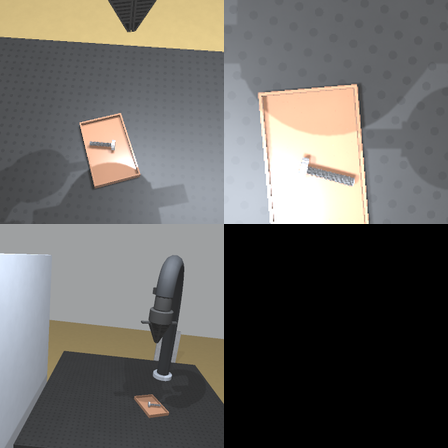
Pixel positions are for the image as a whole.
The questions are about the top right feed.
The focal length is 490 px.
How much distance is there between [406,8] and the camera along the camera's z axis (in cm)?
42.3

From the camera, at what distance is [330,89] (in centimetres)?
40.5

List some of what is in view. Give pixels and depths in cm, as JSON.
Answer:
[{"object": "tray", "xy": [327, 147], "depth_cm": 41.4}, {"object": "bolt", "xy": [322, 174], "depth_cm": 40.1}]

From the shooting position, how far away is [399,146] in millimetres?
421

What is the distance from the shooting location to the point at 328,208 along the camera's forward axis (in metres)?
0.413

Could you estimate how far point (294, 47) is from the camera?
41.6 centimetres
